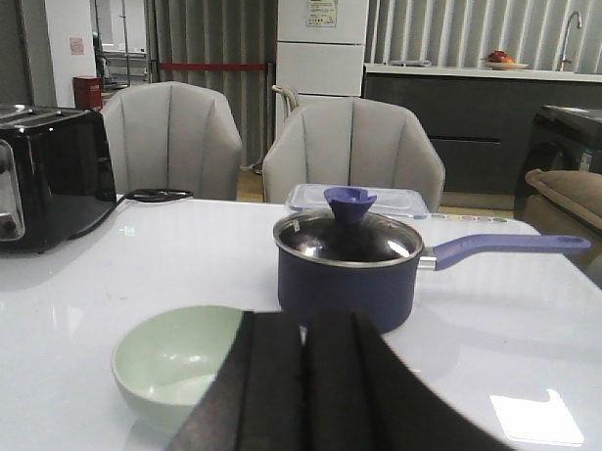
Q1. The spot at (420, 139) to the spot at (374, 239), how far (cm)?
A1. 88.2 centimetres

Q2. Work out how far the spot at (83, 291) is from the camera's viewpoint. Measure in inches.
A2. 23.5 inches

